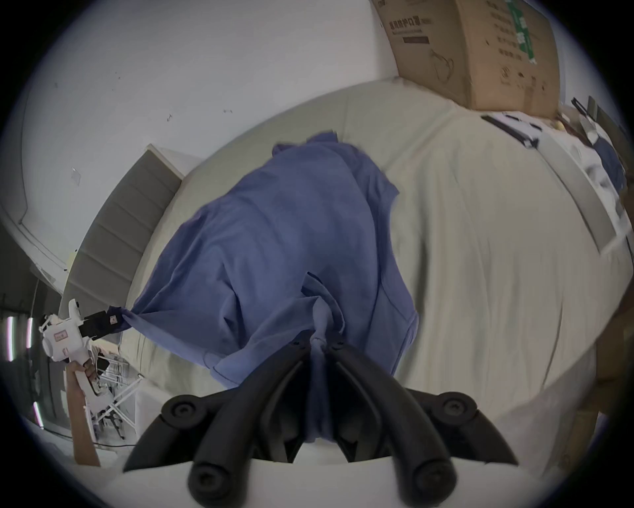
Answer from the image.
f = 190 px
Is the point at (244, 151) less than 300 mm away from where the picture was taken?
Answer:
No.
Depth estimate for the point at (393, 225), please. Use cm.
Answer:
23.3 cm.
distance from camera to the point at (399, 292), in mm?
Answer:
168 mm.
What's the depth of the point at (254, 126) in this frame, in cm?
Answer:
85.6 cm.
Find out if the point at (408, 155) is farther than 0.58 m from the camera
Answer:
No.
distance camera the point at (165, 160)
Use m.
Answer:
0.913 m.
